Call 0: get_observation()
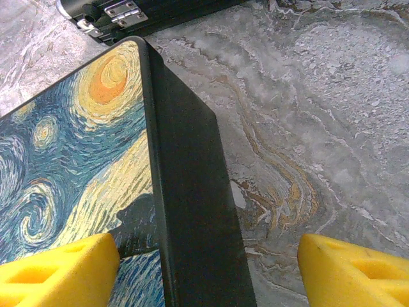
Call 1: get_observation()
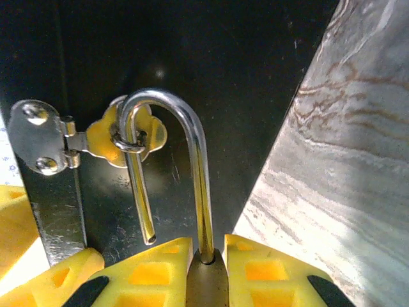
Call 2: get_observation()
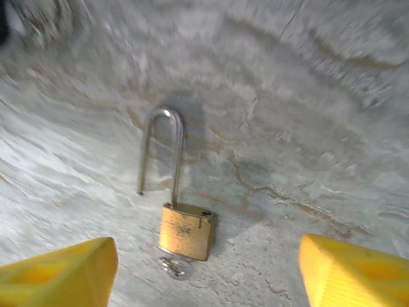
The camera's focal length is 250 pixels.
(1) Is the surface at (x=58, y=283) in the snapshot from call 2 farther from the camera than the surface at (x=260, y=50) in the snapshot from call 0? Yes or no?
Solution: No
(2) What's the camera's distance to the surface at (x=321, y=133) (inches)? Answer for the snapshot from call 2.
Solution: 4.6 in
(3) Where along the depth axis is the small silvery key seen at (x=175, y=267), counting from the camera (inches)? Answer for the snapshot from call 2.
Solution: 6.1 in
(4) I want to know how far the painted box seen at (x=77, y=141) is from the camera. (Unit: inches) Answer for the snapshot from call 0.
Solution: 4.7 in
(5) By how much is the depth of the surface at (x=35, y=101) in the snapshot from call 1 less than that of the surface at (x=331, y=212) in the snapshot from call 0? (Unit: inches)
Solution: 2.5 in
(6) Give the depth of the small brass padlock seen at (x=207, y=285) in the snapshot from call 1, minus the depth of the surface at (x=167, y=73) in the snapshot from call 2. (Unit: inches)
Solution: -2.5 in
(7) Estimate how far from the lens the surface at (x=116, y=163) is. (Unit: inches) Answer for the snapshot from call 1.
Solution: 3.6 in
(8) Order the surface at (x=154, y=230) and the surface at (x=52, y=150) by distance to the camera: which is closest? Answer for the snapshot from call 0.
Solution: The surface at (x=154, y=230)
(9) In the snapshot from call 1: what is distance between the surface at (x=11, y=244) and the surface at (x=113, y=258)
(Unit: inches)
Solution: 1.7 in
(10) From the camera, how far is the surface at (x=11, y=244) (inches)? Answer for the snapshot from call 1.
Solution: 4.3 in
